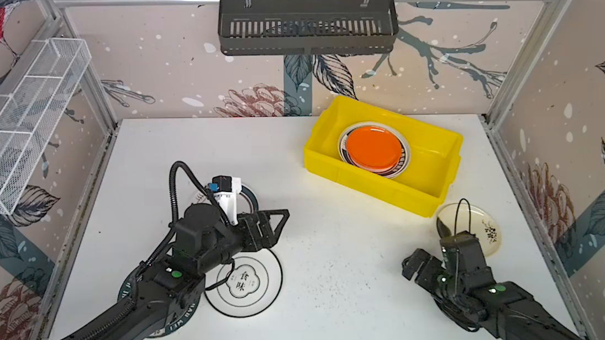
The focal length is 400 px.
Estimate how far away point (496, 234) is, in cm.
97.6
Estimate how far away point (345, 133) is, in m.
1.15
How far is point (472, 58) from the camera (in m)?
1.14
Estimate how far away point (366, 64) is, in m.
1.17
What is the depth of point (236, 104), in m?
1.26
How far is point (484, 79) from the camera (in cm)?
119.4
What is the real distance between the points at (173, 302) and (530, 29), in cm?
108.5
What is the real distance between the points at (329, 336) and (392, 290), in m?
0.18
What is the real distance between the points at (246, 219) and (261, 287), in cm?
26.0
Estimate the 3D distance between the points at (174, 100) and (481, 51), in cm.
90.7
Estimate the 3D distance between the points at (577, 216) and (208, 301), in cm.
85.5
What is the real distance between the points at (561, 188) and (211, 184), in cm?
84.1
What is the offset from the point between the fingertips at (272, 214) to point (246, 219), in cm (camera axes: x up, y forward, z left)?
0.6, -10.1, 4.3
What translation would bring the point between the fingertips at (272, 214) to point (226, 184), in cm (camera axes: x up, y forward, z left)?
6.5, -6.9, 8.2
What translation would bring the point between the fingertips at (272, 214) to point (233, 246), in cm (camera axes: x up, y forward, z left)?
-4.1, -10.4, 6.6
